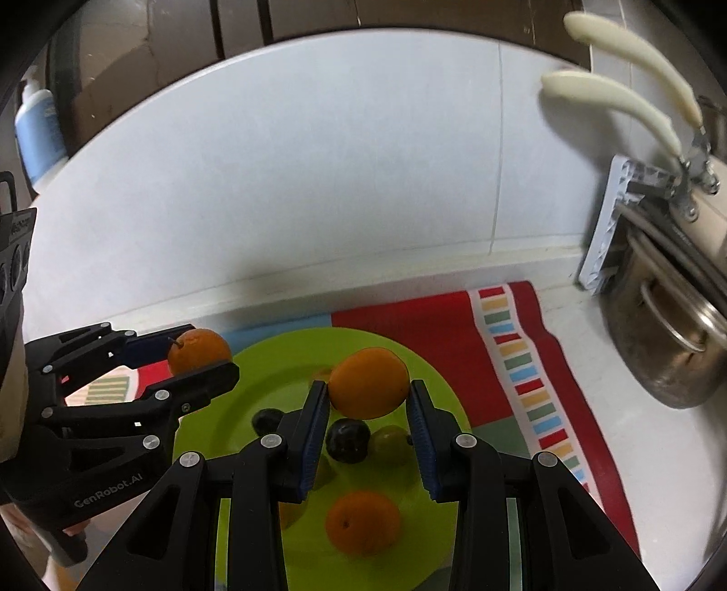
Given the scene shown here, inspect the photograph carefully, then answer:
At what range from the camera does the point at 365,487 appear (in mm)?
152

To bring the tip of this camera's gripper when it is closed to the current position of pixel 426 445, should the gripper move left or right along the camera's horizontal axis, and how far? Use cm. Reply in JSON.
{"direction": "right", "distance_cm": 1.7}

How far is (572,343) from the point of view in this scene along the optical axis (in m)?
0.213

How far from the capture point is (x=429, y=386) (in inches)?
7.32

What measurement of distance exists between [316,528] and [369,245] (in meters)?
0.214

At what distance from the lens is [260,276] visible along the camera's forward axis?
23.3 cm

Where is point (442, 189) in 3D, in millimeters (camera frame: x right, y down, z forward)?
(59, -97, 200)

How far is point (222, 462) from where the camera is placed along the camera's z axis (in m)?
0.068

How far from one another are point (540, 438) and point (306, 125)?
273mm

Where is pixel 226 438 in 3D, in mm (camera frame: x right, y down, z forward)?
(-109, 97, 180)

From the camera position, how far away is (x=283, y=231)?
208mm

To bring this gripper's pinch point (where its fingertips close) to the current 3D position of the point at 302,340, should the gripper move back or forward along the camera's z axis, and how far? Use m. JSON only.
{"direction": "forward", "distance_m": 0.101}

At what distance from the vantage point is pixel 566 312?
0.786ft

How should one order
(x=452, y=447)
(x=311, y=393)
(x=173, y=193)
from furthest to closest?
(x=173, y=193) → (x=311, y=393) → (x=452, y=447)

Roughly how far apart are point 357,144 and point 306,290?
0.127 m

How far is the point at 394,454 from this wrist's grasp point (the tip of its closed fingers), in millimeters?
53

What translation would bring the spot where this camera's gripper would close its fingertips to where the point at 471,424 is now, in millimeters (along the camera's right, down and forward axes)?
(73, 43, 49)

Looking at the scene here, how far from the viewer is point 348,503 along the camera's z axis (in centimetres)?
12.0

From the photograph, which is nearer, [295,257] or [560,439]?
[560,439]

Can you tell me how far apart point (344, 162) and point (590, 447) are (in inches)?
11.00

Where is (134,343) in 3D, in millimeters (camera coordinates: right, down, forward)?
(-132, 17, 118)

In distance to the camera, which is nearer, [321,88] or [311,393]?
[311,393]

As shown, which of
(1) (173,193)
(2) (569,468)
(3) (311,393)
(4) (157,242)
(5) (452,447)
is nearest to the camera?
(5) (452,447)

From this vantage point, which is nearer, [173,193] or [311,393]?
[311,393]

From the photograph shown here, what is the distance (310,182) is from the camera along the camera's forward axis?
0.606 feet

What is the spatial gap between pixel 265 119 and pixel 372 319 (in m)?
0.182

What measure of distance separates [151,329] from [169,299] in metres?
0.043
